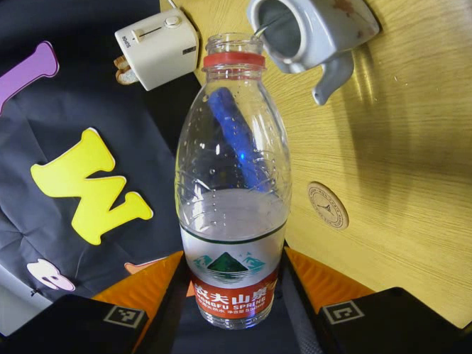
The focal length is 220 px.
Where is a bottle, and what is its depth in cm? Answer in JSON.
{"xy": [232, 178], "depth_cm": 8.9}
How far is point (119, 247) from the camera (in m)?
0.620
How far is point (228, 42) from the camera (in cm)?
8.8
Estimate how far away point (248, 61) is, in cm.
8.9
